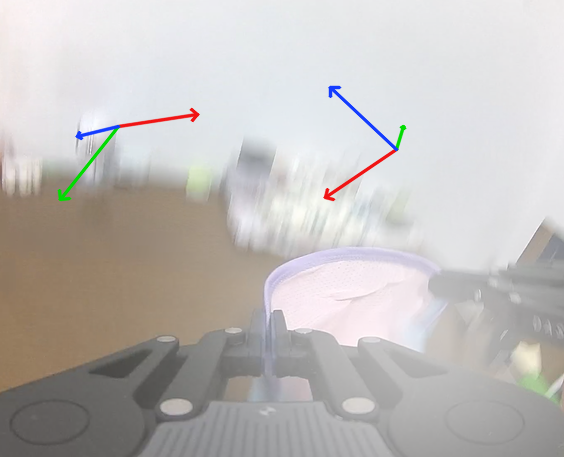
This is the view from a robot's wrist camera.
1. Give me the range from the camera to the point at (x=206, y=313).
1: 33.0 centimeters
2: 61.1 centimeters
1
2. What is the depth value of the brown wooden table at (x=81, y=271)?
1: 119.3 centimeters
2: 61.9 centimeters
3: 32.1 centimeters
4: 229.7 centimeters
3
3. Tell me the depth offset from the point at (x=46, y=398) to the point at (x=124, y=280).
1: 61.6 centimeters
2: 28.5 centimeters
2
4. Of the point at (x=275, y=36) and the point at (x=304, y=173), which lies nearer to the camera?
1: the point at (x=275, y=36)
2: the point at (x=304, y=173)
1
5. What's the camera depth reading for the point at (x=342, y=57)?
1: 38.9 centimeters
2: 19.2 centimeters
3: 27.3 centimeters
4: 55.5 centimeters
4
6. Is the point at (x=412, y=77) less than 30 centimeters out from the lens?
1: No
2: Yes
1
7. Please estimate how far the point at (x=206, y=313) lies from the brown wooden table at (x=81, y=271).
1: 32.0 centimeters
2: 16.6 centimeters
2
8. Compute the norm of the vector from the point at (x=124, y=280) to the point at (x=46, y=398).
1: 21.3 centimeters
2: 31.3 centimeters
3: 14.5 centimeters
2
